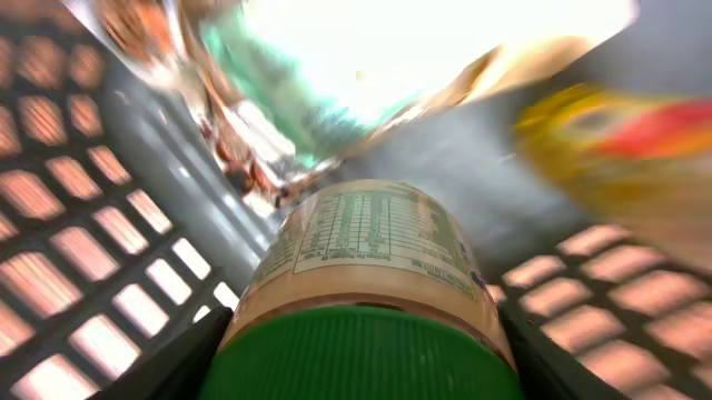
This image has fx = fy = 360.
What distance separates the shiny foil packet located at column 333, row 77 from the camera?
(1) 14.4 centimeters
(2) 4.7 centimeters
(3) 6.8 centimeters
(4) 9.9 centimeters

(1) 14.4 centimeters

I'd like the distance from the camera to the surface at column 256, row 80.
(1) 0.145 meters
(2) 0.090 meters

(1) 0.145 meters

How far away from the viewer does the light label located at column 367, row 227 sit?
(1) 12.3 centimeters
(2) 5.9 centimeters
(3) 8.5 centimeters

(3) 8.5 centimeters

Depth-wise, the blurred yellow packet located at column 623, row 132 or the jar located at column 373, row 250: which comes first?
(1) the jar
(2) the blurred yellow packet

(1) the jar

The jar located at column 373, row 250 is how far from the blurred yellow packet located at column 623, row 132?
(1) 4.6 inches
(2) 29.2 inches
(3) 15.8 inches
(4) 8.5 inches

(1) 4.6 inches

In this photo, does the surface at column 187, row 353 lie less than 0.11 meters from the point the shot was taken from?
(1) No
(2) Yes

(2) Yes

